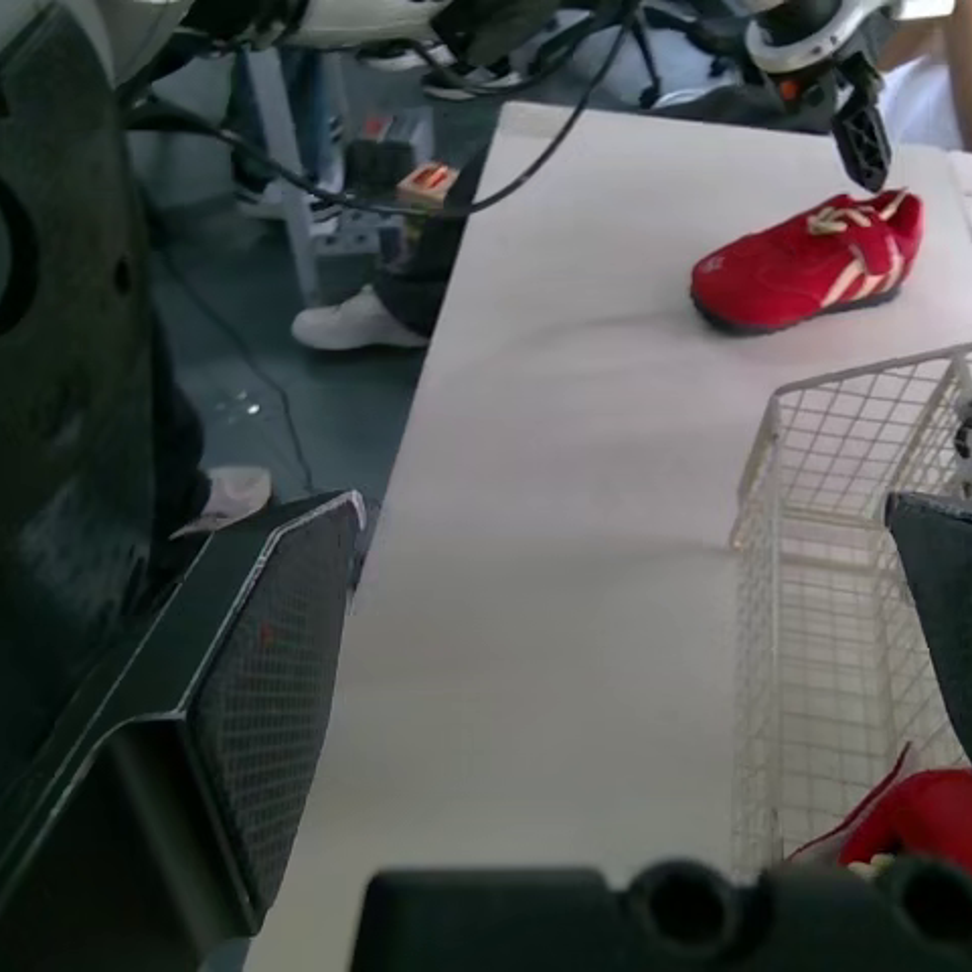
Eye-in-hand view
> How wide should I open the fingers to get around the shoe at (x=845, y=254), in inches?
2.6
